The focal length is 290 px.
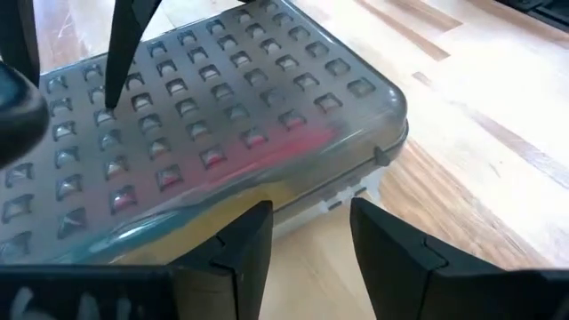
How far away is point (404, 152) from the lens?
0.184 meters

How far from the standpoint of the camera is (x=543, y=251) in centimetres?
14.2

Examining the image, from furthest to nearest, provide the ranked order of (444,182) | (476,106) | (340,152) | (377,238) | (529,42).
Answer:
(529,42) → (476,106) → (444,182) → (340,152) → (377,238)

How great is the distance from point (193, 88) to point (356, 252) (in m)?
0.103

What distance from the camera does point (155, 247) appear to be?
0.353 feet

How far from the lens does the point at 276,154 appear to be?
0.376 feet

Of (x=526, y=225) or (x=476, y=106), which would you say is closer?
(x=526, y=225)

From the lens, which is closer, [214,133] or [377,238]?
[377,238]

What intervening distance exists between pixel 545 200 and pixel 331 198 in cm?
12.5

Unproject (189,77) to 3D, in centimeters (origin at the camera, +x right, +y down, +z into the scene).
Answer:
(-4.8, -4.2, 14.2)

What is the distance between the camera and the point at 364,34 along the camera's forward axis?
0.872 ft

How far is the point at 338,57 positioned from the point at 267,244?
0.101 metres

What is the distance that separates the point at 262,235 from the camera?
8.3 centimetres

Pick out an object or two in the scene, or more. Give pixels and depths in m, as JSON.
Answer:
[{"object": "box", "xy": [223, 133], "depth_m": 0.122}]

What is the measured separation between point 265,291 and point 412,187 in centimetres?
10.1

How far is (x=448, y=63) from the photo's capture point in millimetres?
233

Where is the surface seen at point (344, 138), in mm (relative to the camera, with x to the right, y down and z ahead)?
(24, -10, 118)

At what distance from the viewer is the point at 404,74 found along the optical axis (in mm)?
228
